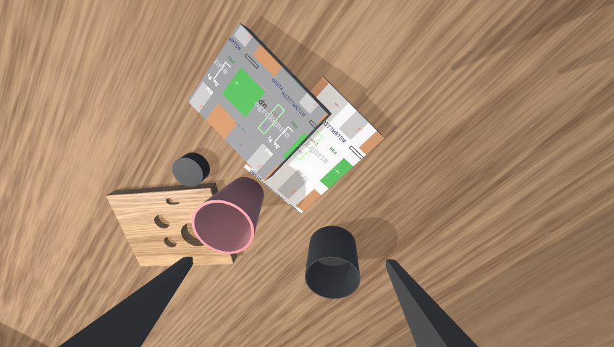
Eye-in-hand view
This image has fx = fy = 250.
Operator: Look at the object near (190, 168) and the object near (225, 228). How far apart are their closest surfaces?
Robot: approx. 2.8 centimetres
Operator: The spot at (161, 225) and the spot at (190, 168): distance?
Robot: approx. 11.2 centimetres
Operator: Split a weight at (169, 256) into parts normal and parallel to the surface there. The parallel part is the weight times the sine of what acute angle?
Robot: approx. 0°
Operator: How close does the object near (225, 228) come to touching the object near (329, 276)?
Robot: approx. 7.4 centimetres
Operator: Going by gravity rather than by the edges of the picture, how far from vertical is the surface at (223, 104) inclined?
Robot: approx. 77°
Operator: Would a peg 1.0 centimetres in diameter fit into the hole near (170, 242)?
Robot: yes
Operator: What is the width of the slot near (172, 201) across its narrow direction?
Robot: approx. 1.0 centimetres
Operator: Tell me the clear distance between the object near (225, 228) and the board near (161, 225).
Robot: approx. 1.3 centimetres
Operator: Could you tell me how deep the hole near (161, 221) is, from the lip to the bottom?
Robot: approx. 1.0 centimetres
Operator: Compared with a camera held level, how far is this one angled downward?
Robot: approx. 66°
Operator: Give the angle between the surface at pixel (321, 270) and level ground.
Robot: approx. 90°
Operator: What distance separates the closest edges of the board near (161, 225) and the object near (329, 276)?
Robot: approx. 11.1 centimetres
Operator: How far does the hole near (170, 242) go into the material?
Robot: approx. 0.9 centimetres
